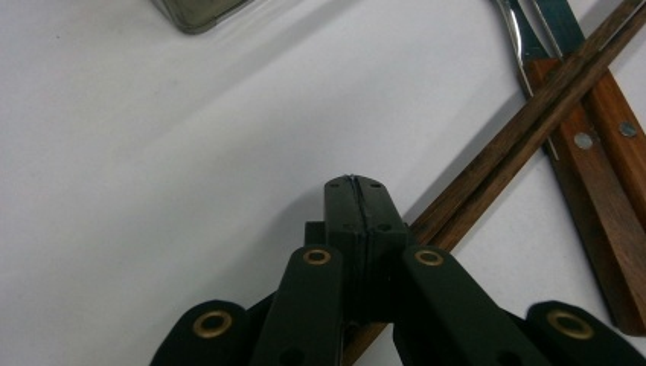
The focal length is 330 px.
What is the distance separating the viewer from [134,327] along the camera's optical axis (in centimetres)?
10.4

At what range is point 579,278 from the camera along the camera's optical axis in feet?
0.36

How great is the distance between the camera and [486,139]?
125 millimetres

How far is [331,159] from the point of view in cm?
12.3

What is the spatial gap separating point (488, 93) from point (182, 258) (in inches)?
5.15

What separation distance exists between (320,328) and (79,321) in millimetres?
97

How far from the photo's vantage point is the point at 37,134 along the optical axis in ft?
0.41

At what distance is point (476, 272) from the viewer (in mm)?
110

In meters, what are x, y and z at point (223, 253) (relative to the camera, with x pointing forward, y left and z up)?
(0.112, 0.034, -0.024)

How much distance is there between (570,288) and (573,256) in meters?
0.01

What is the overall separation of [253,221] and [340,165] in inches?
1.46

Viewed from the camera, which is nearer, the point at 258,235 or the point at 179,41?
the point at 258,235

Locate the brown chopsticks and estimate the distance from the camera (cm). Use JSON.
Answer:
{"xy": [526, 130], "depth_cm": 12.1}

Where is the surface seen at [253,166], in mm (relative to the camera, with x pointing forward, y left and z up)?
(122, 26, 6)

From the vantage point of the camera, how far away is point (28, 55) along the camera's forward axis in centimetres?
13.8

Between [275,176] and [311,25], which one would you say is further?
[311,25]

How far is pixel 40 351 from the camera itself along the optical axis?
0.335 ft

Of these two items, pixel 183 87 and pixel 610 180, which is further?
pixel 183 87
